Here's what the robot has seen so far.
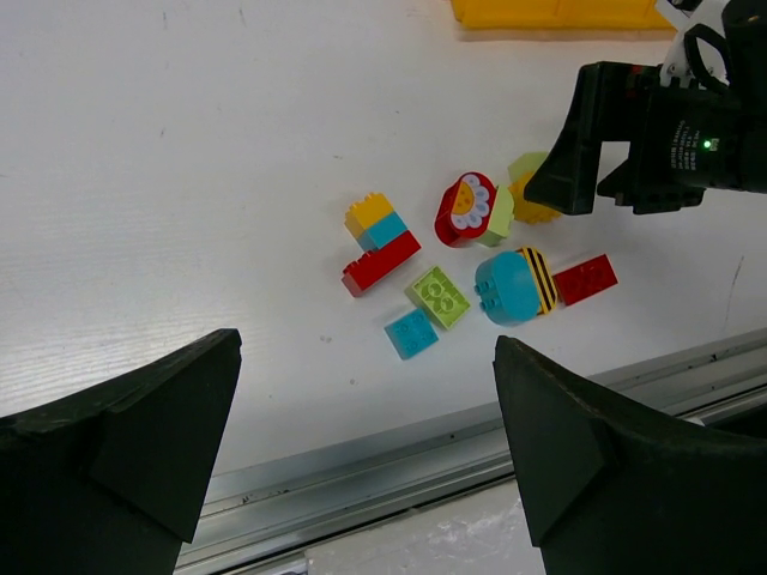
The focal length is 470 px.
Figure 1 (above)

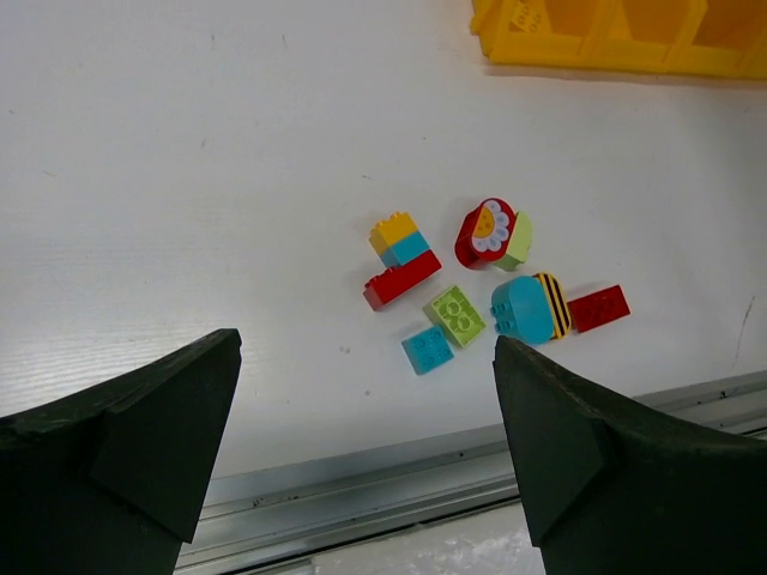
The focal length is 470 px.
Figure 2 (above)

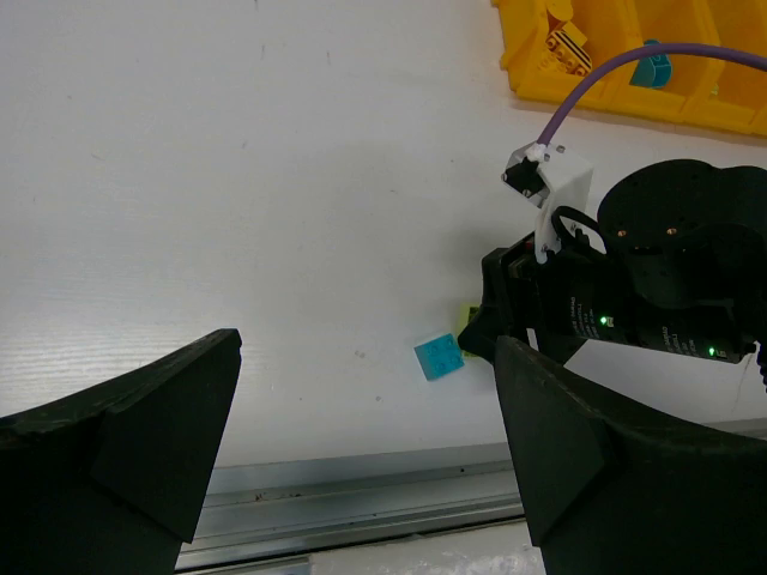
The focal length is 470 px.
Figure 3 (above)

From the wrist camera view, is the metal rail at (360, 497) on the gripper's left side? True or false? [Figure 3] true
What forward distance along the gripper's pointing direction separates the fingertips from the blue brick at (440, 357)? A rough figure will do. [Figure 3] 0.13m
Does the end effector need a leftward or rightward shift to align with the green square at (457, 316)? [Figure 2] right
